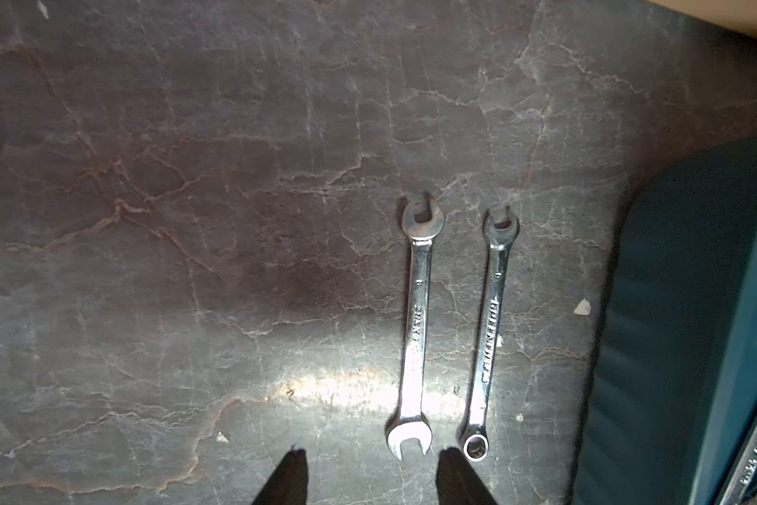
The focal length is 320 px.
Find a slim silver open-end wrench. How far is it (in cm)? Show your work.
Pixel: (406, 426)
Endpoints: (408, 439), (421, 223)
Size in pixels = √((421 − 408)² + (439 − 223)²) = 216 px
True size ≈ 10.1 cm
Distance from the camera = focal length × true size / size in pixels = 320 × 10.1 / 216 = 15.0 cm
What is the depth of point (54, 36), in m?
0.126
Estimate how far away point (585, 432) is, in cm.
16.7
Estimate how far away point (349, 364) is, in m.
0.159
